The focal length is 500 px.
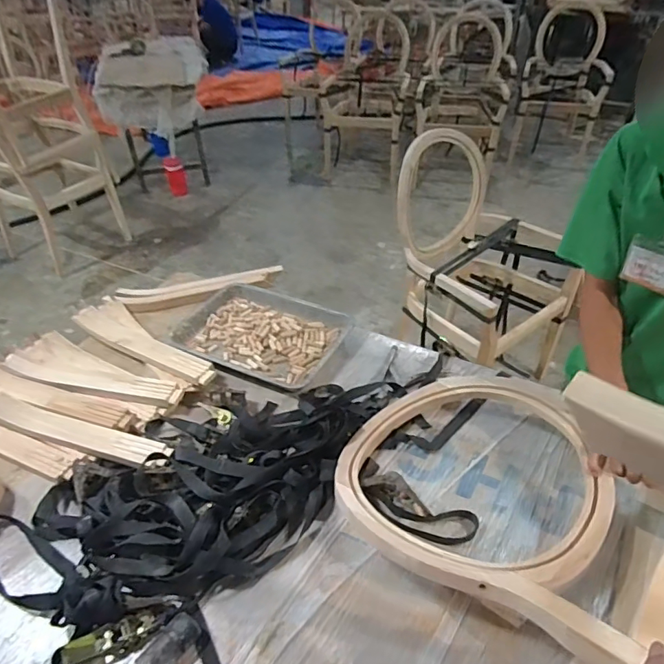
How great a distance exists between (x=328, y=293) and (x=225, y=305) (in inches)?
57.96

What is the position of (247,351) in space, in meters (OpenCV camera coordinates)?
(-0.206, 0.059, 1.210)

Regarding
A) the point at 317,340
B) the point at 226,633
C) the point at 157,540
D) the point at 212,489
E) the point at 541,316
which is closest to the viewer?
the point at 226,633

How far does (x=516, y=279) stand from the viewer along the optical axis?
217.0cm

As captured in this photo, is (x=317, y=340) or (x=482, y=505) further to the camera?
(x=317, y=340)

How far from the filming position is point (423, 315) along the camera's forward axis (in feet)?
6.269

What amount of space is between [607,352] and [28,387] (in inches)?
46.61

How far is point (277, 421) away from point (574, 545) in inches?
22.89

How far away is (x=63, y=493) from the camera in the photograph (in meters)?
0.880

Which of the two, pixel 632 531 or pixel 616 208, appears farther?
pixel 616 208

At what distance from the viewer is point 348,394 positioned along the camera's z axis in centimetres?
107.5

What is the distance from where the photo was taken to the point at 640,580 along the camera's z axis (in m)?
0.738

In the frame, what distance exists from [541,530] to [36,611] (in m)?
0.827

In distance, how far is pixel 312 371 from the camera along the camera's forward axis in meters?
1.118

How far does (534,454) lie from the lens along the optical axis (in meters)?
0.951

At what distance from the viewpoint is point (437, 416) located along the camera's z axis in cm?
104.0

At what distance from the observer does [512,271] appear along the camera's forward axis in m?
2.150

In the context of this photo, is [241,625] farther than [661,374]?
No

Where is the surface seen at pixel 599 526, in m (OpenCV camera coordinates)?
(0.410, 0.305, 0.740)

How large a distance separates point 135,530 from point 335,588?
339mm

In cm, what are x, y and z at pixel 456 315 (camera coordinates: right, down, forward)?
(59.6, -5.4, 245.0)

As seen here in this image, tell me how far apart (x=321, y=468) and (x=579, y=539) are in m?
0.428

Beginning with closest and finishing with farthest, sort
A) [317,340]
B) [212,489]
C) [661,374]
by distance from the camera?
[212,489] < [661,374] < [317,340]
